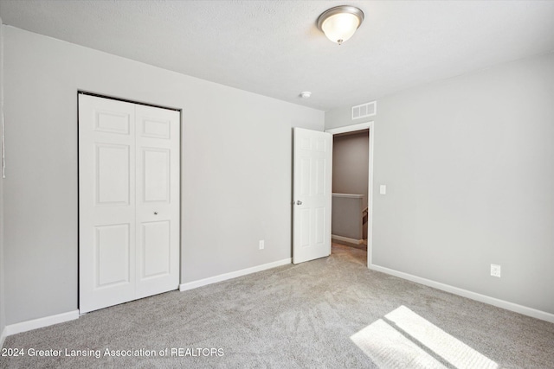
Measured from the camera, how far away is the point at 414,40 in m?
2.16

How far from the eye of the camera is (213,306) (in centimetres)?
257

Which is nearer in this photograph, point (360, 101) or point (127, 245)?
point (127, 245)

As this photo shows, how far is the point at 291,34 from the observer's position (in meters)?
2.10

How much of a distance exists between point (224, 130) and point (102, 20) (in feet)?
5.08

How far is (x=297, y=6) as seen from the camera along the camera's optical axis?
1.77m

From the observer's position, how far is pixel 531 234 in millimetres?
2438

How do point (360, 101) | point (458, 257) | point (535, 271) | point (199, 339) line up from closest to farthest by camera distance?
point (199, 339) < point (535, 271) < point (458, 257) < point (360, 101)

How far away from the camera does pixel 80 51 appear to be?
232 centimetres

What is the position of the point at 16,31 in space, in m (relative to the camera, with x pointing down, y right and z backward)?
(-1.23, -2.09, -2.06)

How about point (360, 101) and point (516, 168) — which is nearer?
point (516, 168)

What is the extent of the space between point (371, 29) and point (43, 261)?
10.9 ft

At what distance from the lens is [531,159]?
2.43 meters

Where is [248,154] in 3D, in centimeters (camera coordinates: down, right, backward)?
(-41, -39, -345)

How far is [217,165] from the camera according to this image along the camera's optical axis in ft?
10.4

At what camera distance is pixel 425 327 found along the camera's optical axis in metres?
2.22

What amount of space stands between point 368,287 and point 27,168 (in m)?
3.57

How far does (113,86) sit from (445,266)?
13.4 feet

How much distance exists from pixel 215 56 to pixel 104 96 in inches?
45.5

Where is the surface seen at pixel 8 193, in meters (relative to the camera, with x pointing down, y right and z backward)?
(0.07, -2.14, -2.04)

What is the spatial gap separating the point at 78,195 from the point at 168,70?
1560 mm

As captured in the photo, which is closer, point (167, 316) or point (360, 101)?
point (167, 316)

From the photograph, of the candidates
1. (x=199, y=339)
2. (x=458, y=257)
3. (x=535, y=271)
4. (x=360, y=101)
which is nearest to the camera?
(x=199, y=339)
